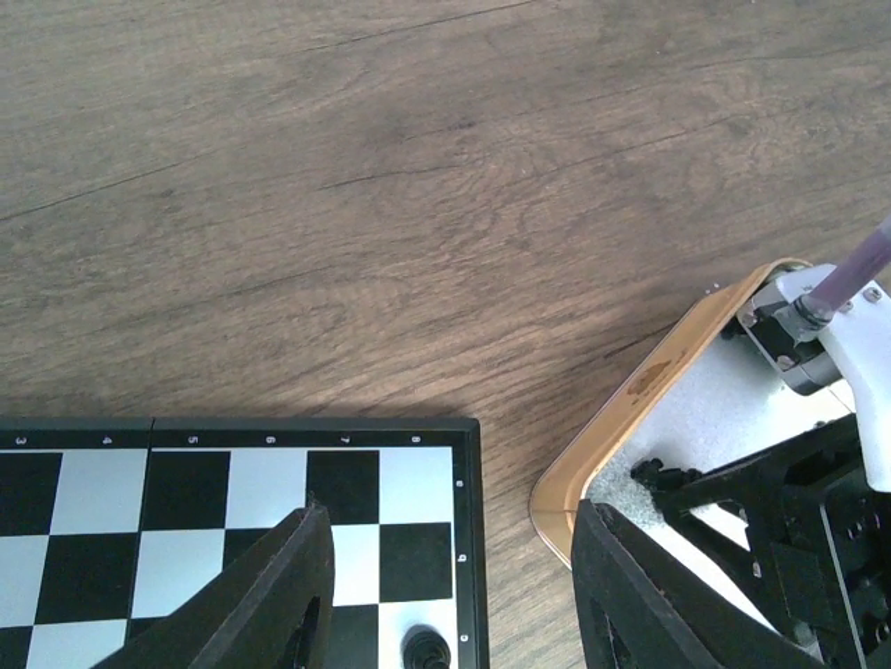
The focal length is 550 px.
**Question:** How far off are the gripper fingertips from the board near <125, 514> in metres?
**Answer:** 0.183 m

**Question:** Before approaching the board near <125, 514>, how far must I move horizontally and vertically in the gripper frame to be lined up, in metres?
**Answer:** left by 0.131 m, down by 0.084 m

